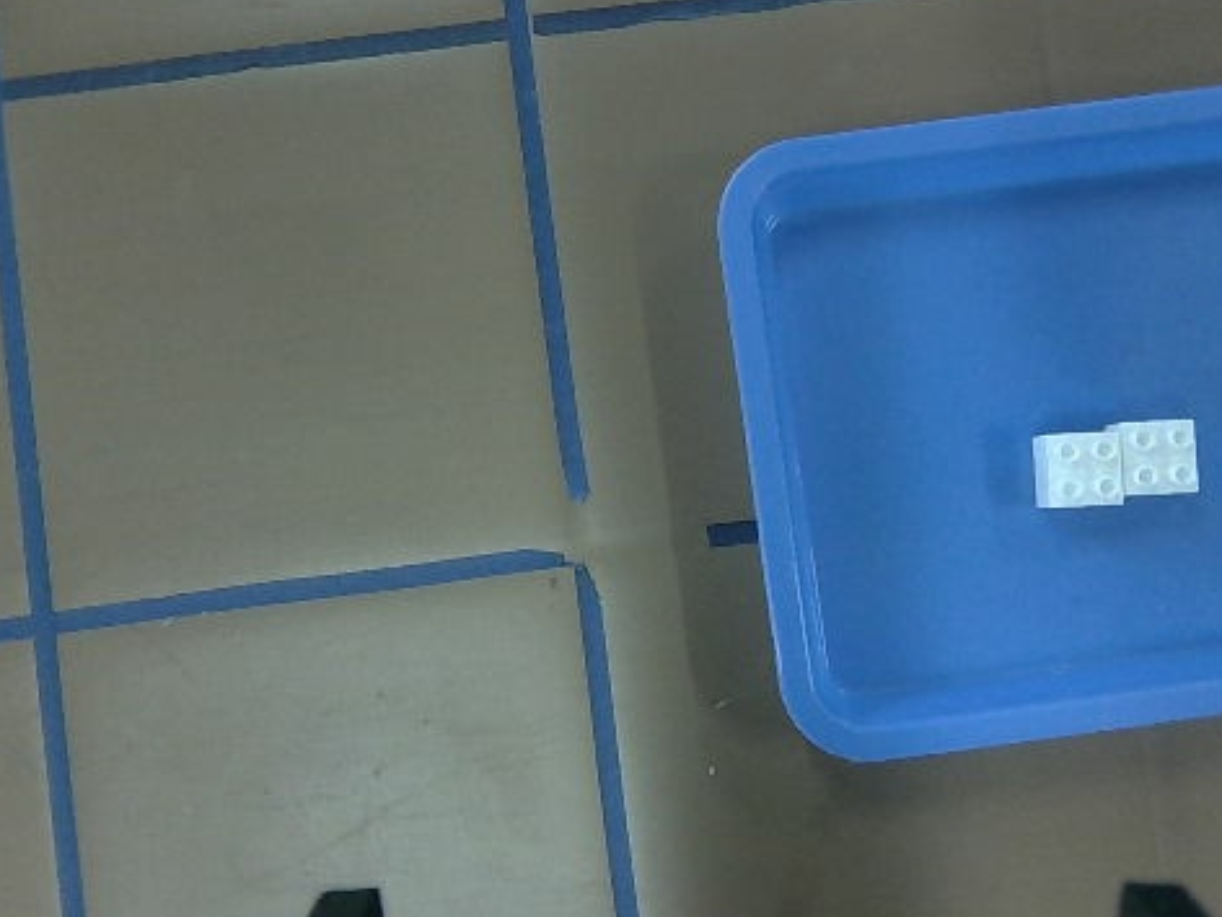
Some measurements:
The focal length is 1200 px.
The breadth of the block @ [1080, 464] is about 36 millimetres.
